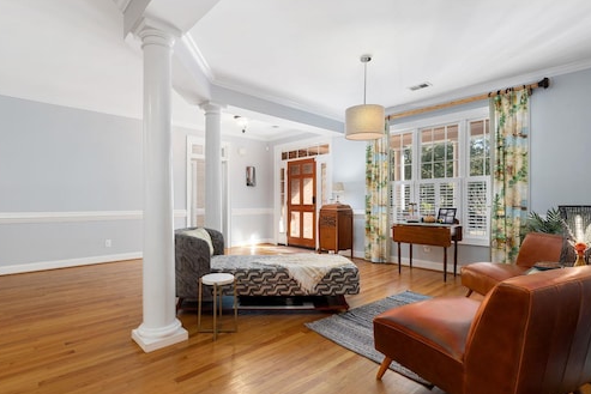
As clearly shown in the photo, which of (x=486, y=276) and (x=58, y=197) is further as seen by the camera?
(x=58, y=197)

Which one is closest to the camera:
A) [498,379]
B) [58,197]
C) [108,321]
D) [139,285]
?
[498,379]

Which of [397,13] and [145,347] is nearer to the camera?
[145,347]

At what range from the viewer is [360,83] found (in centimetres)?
424

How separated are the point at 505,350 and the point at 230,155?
6225mm

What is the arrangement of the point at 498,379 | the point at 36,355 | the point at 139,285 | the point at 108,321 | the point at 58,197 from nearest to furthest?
the point at 498,379
the point at 36,355
the point at 108,321
the point at 139,285
the point at 58,197

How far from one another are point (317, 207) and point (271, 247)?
4.56 feet

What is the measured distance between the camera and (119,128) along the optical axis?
519 cm

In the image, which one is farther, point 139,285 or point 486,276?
point 139,285

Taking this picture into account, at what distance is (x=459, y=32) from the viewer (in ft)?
10.1

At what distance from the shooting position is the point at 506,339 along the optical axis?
133 centimetres

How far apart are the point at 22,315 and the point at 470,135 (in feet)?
19.2

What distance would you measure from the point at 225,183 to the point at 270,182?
1.30 meters

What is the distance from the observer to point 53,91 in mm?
4196

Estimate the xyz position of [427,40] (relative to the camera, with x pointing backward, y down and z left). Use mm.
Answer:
(-3180, -1530, -1266)

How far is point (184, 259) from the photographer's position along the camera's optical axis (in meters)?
2.81

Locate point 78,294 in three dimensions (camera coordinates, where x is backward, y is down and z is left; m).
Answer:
(-3.34, 1.14, 2.55)

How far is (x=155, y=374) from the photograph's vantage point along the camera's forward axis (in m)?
1.90

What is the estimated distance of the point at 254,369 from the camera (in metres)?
2.00

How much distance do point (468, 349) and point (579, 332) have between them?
1.53 feet

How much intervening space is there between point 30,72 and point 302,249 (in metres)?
5.41

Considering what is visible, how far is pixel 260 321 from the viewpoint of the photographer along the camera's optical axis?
2.78 meters

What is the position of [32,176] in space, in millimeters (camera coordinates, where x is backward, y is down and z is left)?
(-4285, -304, 3957)
